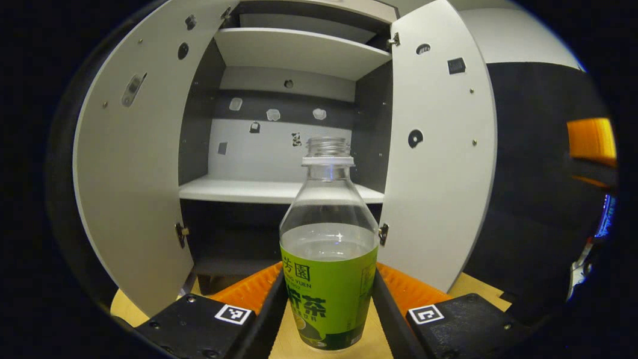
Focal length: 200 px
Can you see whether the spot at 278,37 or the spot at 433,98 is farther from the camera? The spot at 278,37
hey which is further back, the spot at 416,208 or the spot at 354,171 The spot at 354,171
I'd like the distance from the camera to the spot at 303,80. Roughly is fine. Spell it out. Twenty-three inches
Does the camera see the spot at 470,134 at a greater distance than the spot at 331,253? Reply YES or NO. YES
